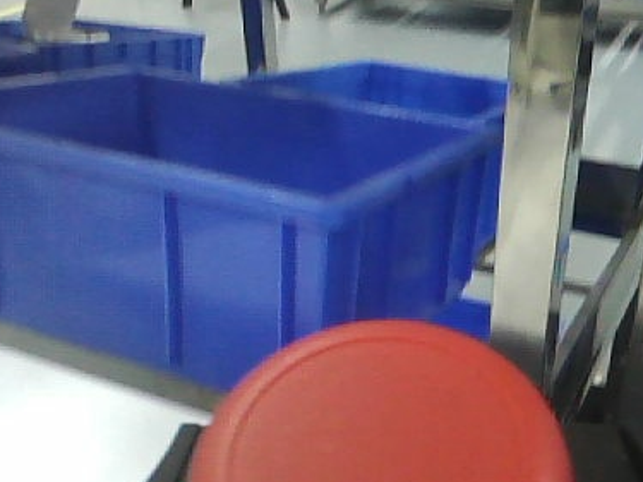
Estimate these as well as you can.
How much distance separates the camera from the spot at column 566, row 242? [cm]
50.3 cm.
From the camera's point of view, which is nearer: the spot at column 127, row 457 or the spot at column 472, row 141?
The spot at column 127, row 457.
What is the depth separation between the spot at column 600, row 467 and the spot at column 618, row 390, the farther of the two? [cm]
44.9 cm.
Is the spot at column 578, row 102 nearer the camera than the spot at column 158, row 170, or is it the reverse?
The spot at column 578, row 102.
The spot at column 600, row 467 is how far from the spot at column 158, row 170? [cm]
53.6 cm.
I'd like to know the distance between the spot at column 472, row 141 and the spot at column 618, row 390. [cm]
27.7 cm.
